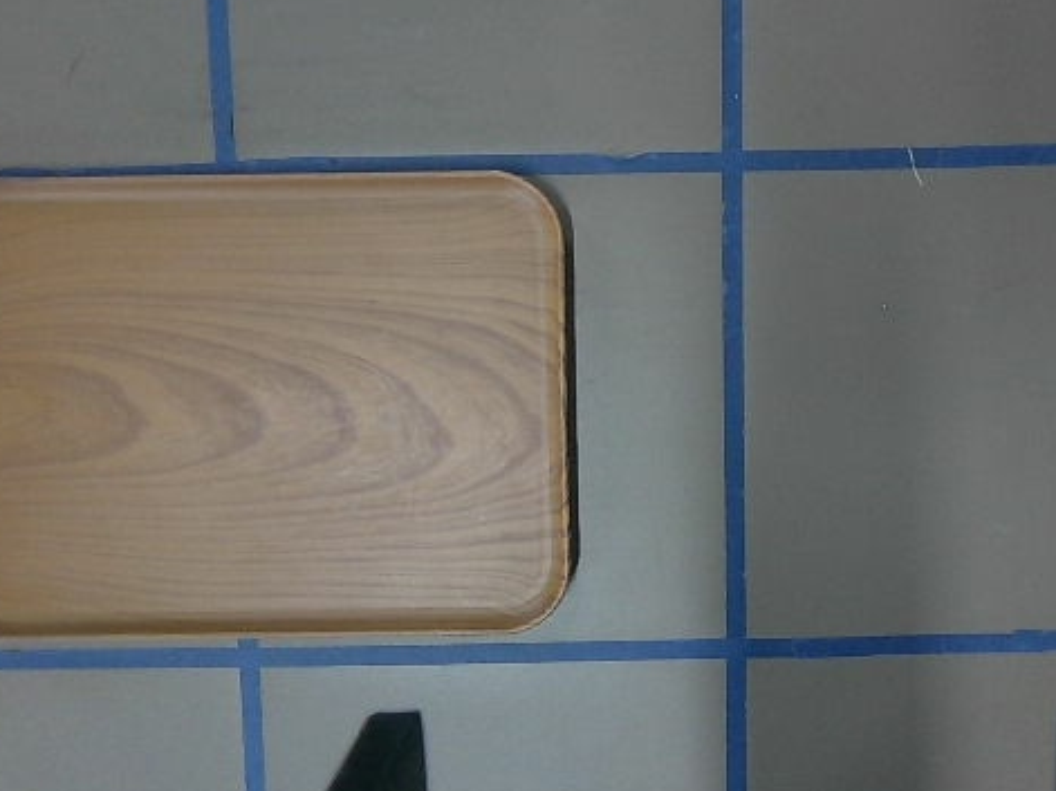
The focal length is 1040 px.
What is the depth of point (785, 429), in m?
0.511
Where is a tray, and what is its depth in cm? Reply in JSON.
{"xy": [247, 404], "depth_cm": 50.7}
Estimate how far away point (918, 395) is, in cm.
51.0
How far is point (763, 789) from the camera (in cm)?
52.6
